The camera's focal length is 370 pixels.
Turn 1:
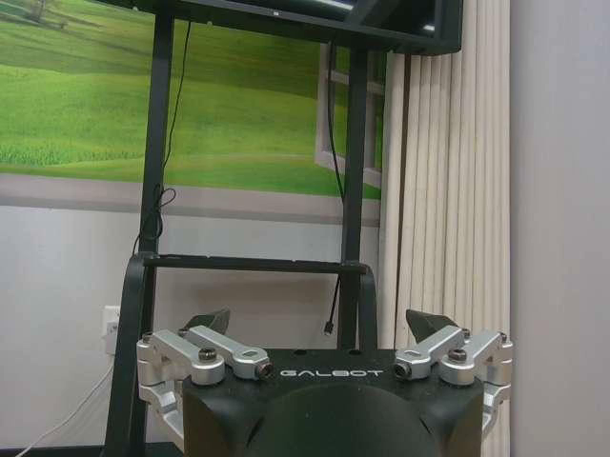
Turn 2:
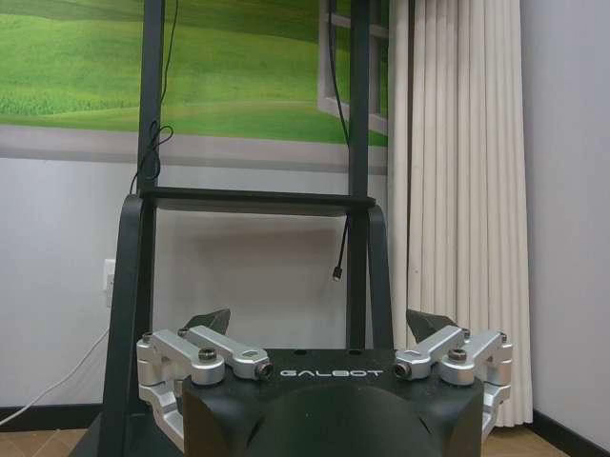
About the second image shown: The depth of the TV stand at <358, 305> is 37 inches.
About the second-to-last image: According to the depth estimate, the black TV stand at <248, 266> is 31 inches from the camera.
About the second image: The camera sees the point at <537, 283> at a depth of 39 inches.
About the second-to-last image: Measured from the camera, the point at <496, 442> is 40 inches away.
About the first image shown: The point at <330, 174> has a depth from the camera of 44 inches.
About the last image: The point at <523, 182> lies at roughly 39 inches from the camera.
